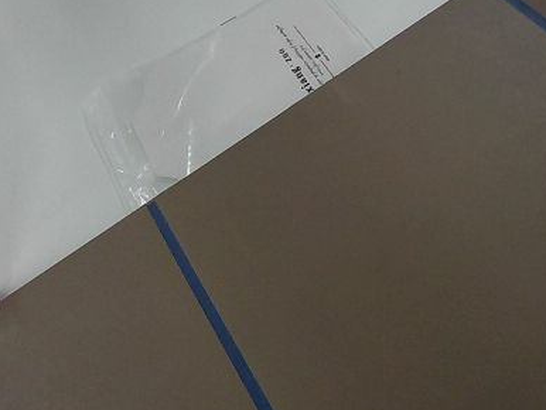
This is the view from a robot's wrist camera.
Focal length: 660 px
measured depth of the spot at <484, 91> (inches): 23
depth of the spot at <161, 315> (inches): 23
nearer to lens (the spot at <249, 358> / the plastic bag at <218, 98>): spot at <249, 358>
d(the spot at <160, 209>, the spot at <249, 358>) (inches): 7
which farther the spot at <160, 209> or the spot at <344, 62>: spot at <344, 62>
